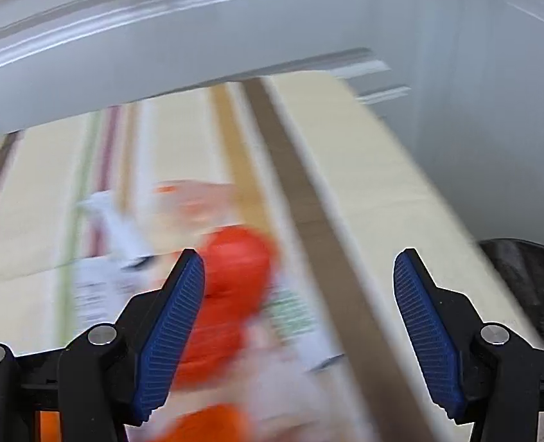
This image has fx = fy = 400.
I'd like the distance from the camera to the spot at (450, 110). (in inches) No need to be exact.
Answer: 25 in
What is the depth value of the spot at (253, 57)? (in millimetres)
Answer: 532 mm
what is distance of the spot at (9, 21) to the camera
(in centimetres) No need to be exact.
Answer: 37 cm
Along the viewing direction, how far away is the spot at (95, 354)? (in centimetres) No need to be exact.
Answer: 7 cm
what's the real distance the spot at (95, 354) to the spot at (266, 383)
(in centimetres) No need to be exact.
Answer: 13 cm
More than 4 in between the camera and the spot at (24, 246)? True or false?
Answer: true
